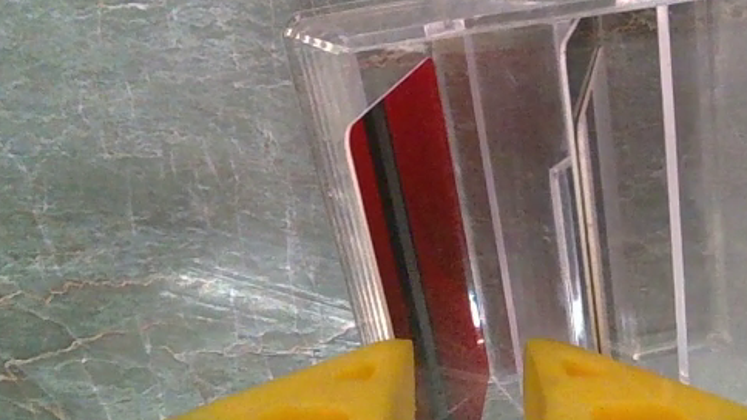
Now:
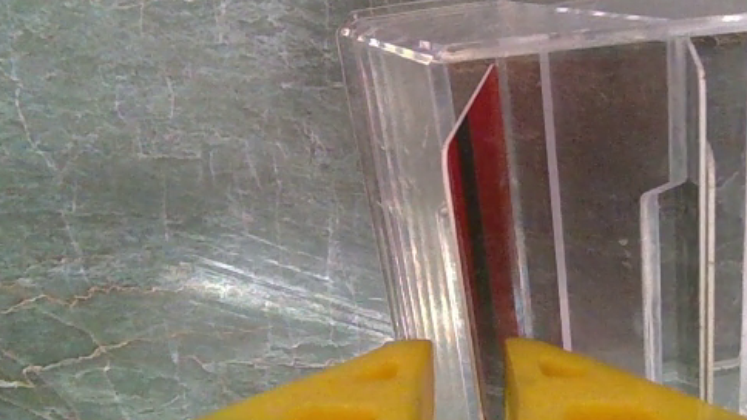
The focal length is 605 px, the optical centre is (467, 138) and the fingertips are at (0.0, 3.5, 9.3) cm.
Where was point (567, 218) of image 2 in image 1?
[500, 201]
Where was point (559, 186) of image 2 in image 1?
[492, 170]
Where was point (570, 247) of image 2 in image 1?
[506, 230]
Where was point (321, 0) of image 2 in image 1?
[266, 4]
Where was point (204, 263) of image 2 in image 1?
[170, 256]
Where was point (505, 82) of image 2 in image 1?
[442, 74]
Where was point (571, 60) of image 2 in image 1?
[484, 47]
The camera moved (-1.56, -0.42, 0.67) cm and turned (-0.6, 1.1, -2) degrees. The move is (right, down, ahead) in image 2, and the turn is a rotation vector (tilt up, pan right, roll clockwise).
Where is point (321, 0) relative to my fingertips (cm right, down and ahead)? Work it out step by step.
Same point in image 1: (266, 4)
Lens distortion: small
With the camera's turn undone = (266, 4) rotated by (0.6, -1.1, 2) degrees = (257, -11)
Shift in x = 257 - 321 = -64 px
Pixels from centre = 257 - 467 = -210 px
Depth = (focal length × move right - pixels from centre × move ahead) / shift = (605 × (-1.56) - (-210) × 0.67) / (-64) = (-943.8 - (-140.7)) / (-64) = -803.1 / (-64) = 12.5 cm
Right of the camera = (x - centre x) × depth / focal length = (321 - 467) × 12.5 / 605 = -3.0 cm
Down from the camera = (y - centre y) × depth / focal length = (0 - 138) × 12.5 / 605 = -2.9 cm
From the fingertips = (right, down, depth) - fingertips = (-3.0, -2.9, 12.5) - (0.0, 3.5, 9.3) = (-3.0, -6.4, 3.2) cm
Between the fingers? no
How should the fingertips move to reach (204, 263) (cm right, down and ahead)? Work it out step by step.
Same point in image 1: (170, 256)
Lens distortion: small
With the camera's turn undone = (170, 256) rotated by (0.6, -1.1, 2) degrees = (152, 240)
Shift in x = 152 - 204 = -52 px
Pixels from centre = 152 - 467 = -315 px
Depth = (focal length × move right - pixels from centre × move ahead) / shift = (605 × (-1.56) - (-315) × 0.67) / (-52) = (-943.8 - (-211.05)) / (-52) = -732.75 / (-52) = 14.1 cm
Right of the camera = (x - centre x) × depth / focal length = (204 - 467) × 14.1 / 605 = -6.1 cm
Down from the camera = (y - centre y) × depth / focal length = (263 - 138) × 14.1 / 605 = 2.9 cm
From the fingertips = (right, down, depth) - fingertips = (-6.1, 2.9, 14.1) - (0.0, 3.5, 9.3) = (-6.1, -0.6, 4.8) cm
Between the fingers? no
